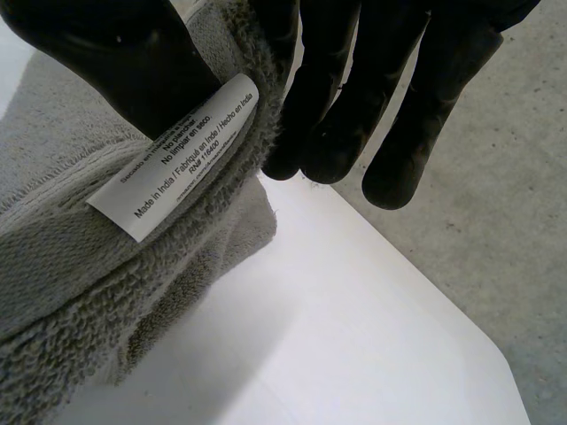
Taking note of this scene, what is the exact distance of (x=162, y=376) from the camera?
0.189 metres

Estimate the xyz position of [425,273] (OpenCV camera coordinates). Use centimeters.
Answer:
(29.2, 12.8, 70.0)

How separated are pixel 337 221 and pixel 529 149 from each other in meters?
0.358

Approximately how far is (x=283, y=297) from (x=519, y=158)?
0.538 m

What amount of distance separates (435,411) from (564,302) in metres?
0.456

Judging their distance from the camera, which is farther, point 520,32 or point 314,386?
point 520,32

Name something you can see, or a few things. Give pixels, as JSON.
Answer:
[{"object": "white care label", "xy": [177, 154]}]

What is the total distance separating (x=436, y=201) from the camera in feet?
2.211

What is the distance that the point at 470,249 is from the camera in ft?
2.172

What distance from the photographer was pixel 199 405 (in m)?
0.189

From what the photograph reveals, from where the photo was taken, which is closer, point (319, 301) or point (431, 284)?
point (319, 301)

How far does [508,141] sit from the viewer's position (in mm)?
613

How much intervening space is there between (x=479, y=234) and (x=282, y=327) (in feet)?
1.727

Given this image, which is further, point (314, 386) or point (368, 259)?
point (368, 259)

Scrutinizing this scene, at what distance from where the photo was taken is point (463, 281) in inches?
26.58

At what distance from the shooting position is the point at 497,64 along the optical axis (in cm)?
60.2

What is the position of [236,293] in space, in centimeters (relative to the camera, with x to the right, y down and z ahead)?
(-3.5, 6.8, 28.5)

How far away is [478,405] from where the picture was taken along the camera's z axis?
40.7 centimetres
